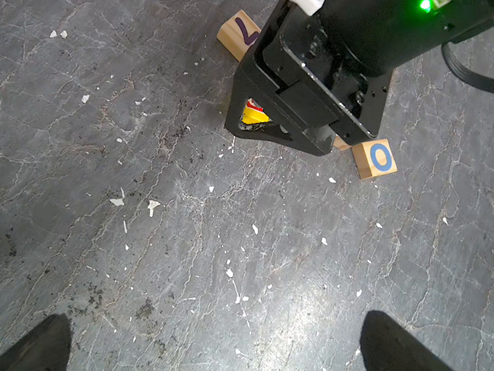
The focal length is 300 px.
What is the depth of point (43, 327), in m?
0.085
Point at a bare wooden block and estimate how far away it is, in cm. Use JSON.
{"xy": [238, 32], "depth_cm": 26.1}
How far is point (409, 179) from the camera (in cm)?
29.5
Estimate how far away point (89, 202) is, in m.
0.207
